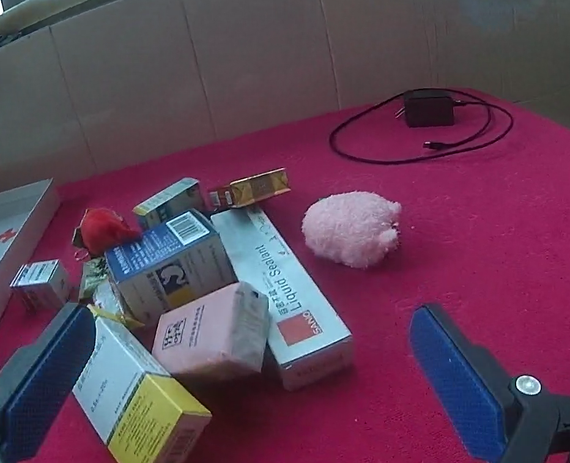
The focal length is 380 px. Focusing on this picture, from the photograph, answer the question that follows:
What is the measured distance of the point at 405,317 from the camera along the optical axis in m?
0.235

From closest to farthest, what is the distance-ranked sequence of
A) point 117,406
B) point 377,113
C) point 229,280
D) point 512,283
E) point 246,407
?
1. point 117,406
2. point 246,407
3. point 512,283
4. point 229,280
5. point 377,113

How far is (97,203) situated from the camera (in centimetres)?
45.8

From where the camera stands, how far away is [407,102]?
45.6 cm

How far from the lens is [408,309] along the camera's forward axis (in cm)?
23.9

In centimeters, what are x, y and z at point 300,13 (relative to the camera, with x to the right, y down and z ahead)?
(2.8, -31.4, 48.1)

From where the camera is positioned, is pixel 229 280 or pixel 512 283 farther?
pixel 229 280

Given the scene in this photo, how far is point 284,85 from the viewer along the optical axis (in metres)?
0.534

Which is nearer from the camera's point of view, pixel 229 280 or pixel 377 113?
pixel 229 280

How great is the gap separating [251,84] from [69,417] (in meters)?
0.482

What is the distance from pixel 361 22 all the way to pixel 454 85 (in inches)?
8.41

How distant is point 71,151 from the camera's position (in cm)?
51.2

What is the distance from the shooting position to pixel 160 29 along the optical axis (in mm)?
451

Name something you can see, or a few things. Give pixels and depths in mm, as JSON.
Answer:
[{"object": "pink tissue pack", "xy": [211, 340], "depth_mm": 186}, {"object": "blue-and-white box", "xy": [166, 270], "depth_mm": 251}, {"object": "white cardboard tray", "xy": [37, 221], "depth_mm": 393}, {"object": "pink plush pig", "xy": [352, 237], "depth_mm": 260}, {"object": "yellow-and-white box", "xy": [141, 405], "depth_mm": 167}, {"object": "sealant box", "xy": [288, 301], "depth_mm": 228}]

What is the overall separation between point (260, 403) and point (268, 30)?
1.574ft

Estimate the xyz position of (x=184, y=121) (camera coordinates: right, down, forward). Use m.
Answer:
(-0.149, -0.163, 0.530)

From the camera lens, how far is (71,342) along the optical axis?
0.090 metres

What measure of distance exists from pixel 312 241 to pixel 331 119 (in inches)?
12.54
